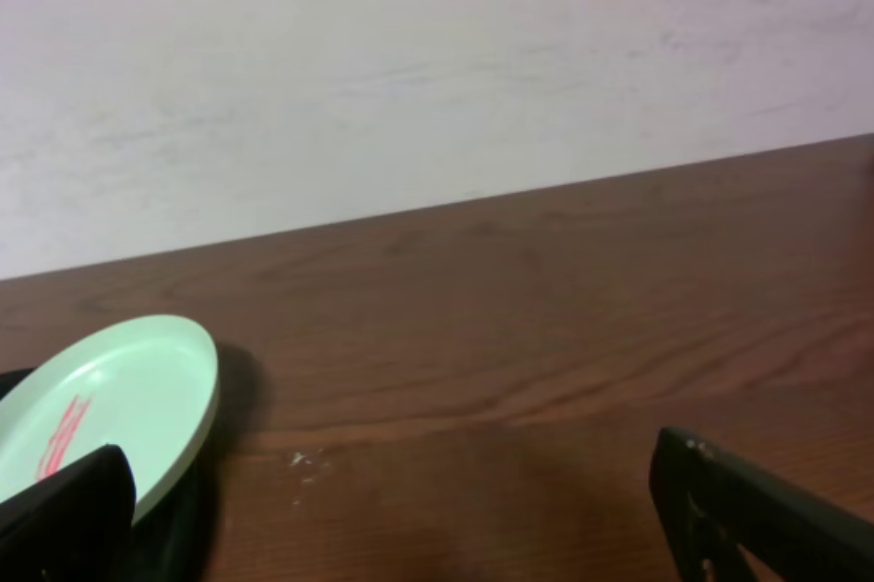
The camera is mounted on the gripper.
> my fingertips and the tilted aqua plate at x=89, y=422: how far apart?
32.7 cm
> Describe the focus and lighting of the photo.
Slightly blurry, dim foreground
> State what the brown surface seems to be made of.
It seems to be made of wood, or a wood-look material, with visible grain.
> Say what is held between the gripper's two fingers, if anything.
Nothing between the fingers
